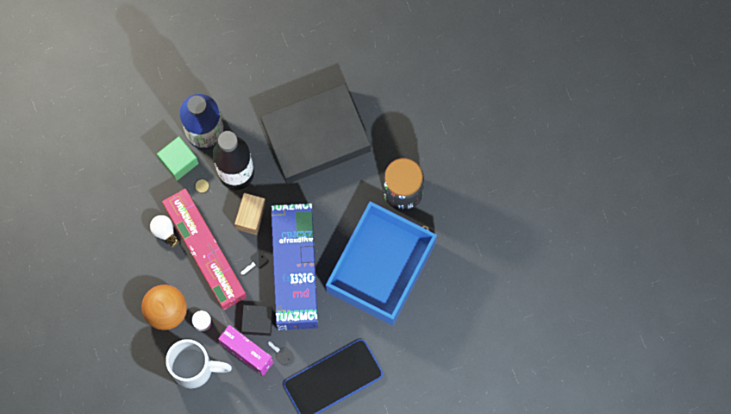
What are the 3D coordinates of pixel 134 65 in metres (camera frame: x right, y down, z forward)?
(-0.392, -0.241, 4.044)

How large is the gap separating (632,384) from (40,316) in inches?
38.79

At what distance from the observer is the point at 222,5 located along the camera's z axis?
13.337ft

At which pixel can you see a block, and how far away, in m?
[257,320], 3.922 m

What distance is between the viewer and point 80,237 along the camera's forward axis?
3.98 metres

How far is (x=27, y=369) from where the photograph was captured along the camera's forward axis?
12.917ft

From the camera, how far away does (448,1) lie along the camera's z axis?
4.06 metres

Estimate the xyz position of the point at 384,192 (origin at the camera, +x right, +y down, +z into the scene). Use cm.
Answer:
(3.1, -2.4, 396.5)

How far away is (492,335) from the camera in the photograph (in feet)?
12.94

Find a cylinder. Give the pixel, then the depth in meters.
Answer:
(202, 321), 3.926 meters

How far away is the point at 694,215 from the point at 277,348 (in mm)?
731

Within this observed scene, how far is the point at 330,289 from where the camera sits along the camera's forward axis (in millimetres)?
3910

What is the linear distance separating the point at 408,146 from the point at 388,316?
1.019ft

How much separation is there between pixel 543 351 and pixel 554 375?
0.04 meters

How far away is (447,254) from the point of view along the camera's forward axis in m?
3.97

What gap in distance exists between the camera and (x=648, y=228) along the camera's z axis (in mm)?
3978
